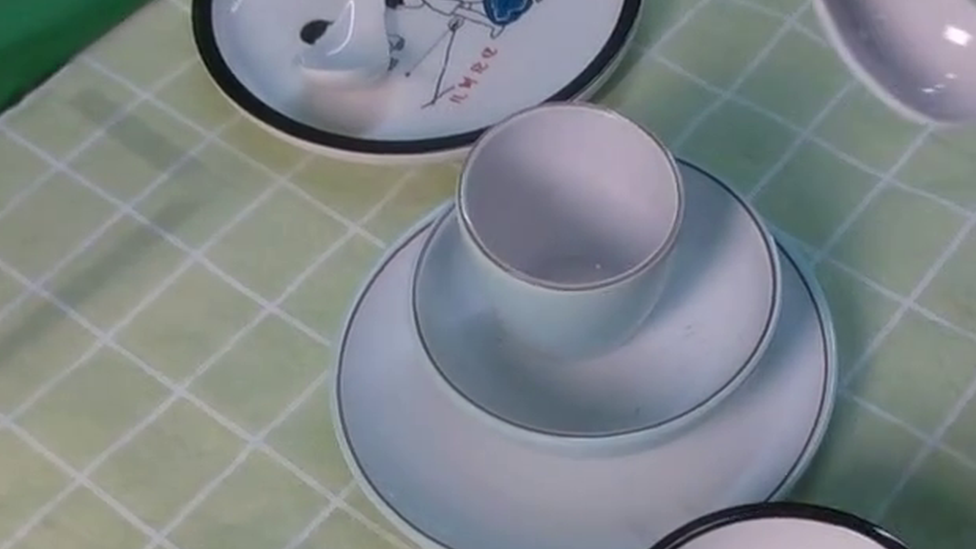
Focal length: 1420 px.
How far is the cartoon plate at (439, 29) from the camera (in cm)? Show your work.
Actual size ≈ 18.0 cm
Opposite edges: (194, 29), (632, 29)
Apparent size = 632 − 194 = 438 px
Distance from the camera = focal length × actual size / apparent size = 1420 × 18.0 / 438 = 58.4 cm
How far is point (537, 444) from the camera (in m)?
0.472
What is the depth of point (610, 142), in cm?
46.3
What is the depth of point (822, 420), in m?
0.483
